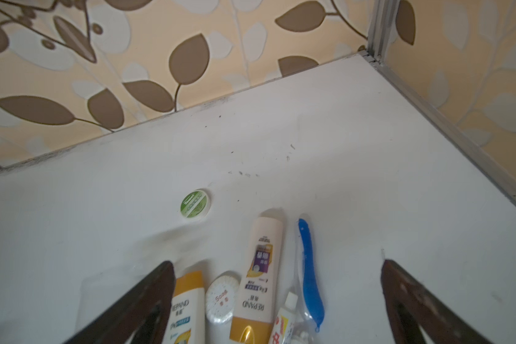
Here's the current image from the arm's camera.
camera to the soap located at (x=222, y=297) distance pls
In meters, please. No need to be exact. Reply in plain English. From the viewpoint of this photo, the soap located at (x=222, y=297) is 0.25 meters away.
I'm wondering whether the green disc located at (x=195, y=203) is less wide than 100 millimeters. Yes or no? Yes
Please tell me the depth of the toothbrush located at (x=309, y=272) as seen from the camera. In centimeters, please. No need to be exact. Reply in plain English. From where the picture was taken, the toothbrush located at (x=309, y=272) is about 25 centimeters away.
